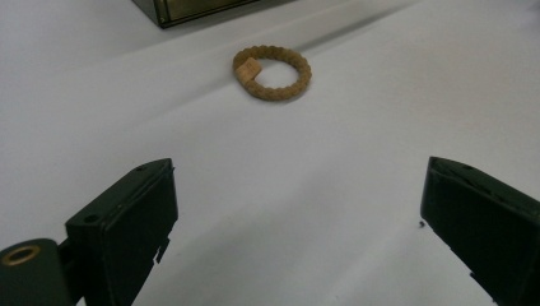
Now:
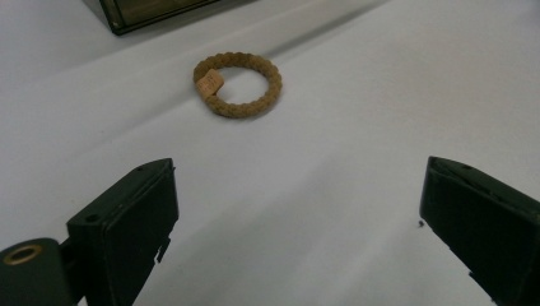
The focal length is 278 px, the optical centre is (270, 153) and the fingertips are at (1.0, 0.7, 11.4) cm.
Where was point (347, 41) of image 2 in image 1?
[366, 41]
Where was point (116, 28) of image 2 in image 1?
[162, 22]
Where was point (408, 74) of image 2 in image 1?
[421, 71]
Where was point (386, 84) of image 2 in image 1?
[402, 79]
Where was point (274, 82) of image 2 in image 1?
[304, 71]
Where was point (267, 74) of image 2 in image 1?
[297, 65]
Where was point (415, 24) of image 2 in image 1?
[427, 29]
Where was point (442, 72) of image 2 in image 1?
[452, 70]
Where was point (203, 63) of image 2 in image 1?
[241, 53]
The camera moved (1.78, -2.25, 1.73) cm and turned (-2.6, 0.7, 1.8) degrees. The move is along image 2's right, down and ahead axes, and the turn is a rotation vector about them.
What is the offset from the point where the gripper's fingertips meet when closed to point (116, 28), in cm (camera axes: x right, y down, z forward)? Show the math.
Match in image 1: (162, 22)
Lens distortion: small
Without the rotation = (162, 22) rotated by (2.6, -0.7, -1.8) degrees = (151, 9)
Disparity in x = 151 - 116 = 35 px
Pixels from centre = 151 - 270 = -119 px
Depth = (focal length * move right - pixels from centre * move ahead) / disparity = (278 * 1.78 - (-119) * 1.73) / 35 = (494.84 - (-205.87)) / 35 = 700.71 / 35 = 20.0 cm
Right of the camera: about -11.2 cm
Down from the camera: about -9.1 cm
From the fingertips = (right, down, depth) - fingertips = (-11.2, -9.1, 20.0) - (1.0, 0.7, 11.4) = (-12.2, -9.8, 8.6) cm
Would closing now pinch that exact spot? no
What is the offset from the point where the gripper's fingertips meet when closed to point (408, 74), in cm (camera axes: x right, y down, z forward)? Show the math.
Match in image 1: (421, 71)
Lens distortion: small
Without the rotation = (421, 71) rotated by (2.6, -0.7, -1.8) degrees = (416, 53)
Disparity in y = 53 - 74 = -21 px
Pixels from centre = 53 - 153 = -100 px
Depth = (focal length * move down - pixels from centre * move ahead) / disparity = (278 * (-2.25) - (-100) * 1.73) / (-21) = (-625.5 - (-173)) / (-21) = -452.5 / (-21) = 21.5 cm
Right of the camera = (x - centre x) * depth / focal length = (408 - 270) * 21.5 / 278 = 10.7 cm
Down from the camera = (y - centre y) * depth / focal length = (74 - 153) * 21.5 / 278 = -6.1 cm
From the fingertips = (right, down, depth) - fingertips = (10.7, -6.1, 21.5) - (1.0, 0.7, 11.4) = (9.7, -6.8, 10.1) cm
Would closing now pinch that exact spot? no
